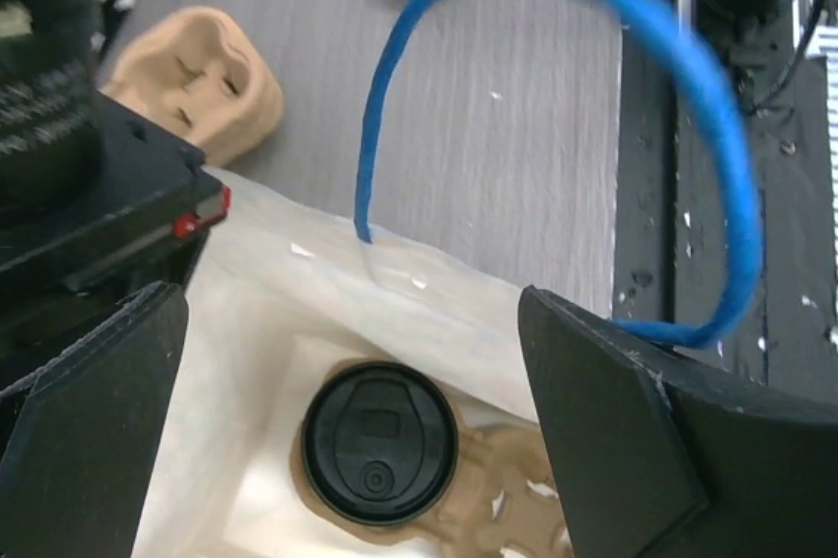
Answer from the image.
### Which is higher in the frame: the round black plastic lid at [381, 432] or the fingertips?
the fingertips

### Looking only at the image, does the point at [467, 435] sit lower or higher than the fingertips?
lower

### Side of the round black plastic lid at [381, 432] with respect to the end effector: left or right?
right

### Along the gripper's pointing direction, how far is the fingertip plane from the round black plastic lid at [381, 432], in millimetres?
approximately 37 millimetres

